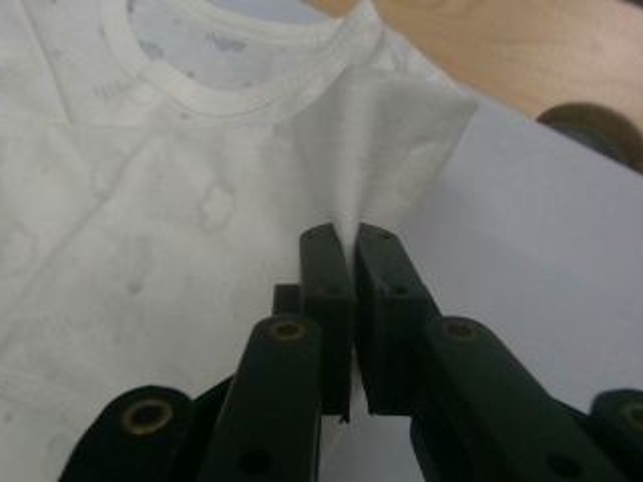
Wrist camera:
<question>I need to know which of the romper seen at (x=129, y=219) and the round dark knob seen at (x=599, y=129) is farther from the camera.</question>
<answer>the round dark knob</answer>
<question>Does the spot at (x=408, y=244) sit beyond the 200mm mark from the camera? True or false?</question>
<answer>false</answer>
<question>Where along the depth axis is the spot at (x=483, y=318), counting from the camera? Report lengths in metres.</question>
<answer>approx. 0.137m</answer>
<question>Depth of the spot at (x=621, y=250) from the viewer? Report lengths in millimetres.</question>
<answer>approx. 145mm</answer>
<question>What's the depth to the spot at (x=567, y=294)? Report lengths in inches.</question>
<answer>approx. 5.5in</answer>
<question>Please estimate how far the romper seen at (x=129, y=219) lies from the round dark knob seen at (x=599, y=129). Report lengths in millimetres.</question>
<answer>approx. 186mm</answer>
